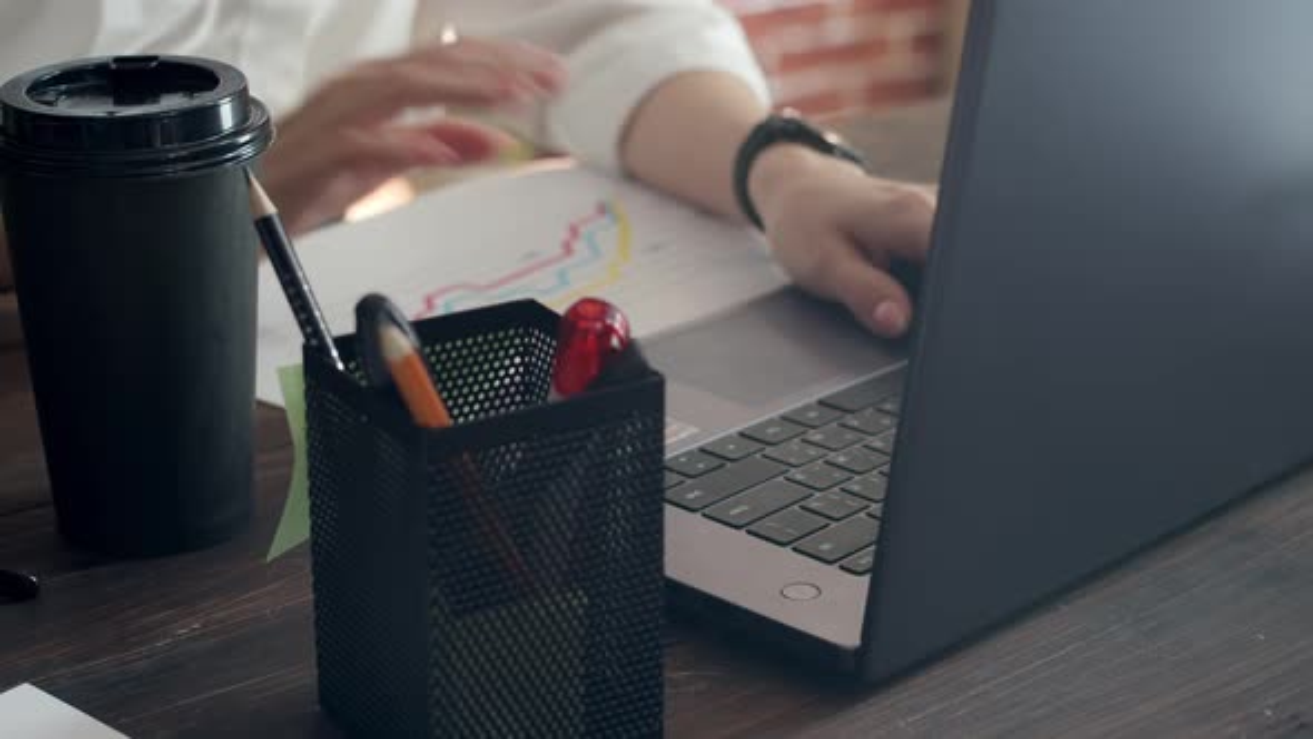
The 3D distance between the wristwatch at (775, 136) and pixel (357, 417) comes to 50.4 centimeters.
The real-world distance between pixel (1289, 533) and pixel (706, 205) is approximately 38.2 centimeters.
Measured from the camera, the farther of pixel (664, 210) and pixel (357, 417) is pixel (664, 210).
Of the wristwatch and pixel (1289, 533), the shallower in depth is pixel (1289, 533).
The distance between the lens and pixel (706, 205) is 117.5 centimeters.
